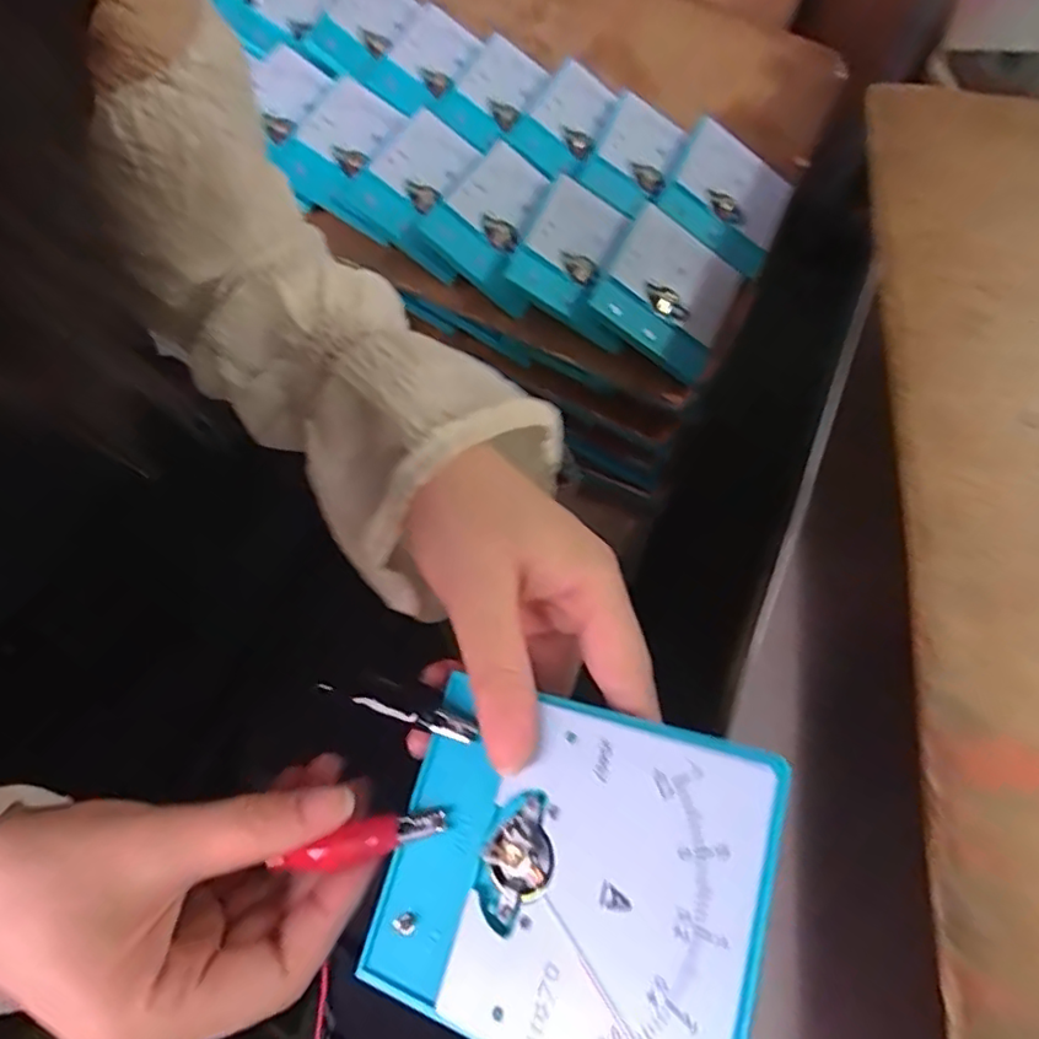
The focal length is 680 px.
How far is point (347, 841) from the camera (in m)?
0.22
